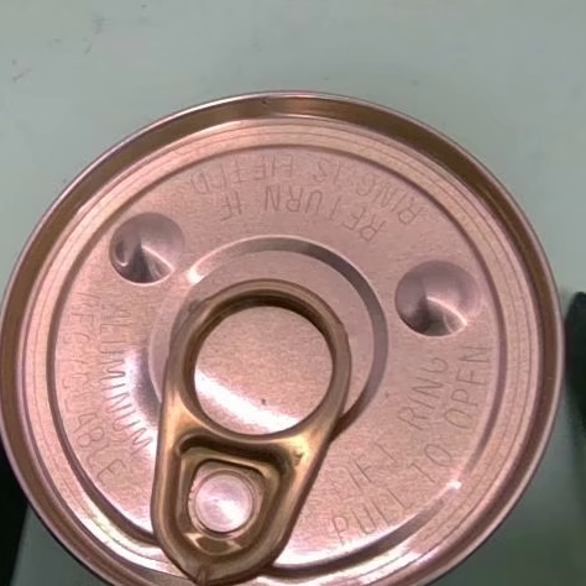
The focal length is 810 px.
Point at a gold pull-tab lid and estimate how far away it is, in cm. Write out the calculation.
Pixel: (221, 556)
Opposite edges: (160, 413), (323, 454)
Size in pixels = √((323 - 160)² + (454 - 413)²) = 168 px
Physical size ≈ 1.7 cm
Depth = focal length × physical size / size in pixels = 810 × 1.7 / 168 = 8.2 cm
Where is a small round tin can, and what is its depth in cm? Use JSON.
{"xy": [276, 352], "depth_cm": 8.5}
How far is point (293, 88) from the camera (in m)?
0.13
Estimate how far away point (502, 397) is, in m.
0.08
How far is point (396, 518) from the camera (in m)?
0.08
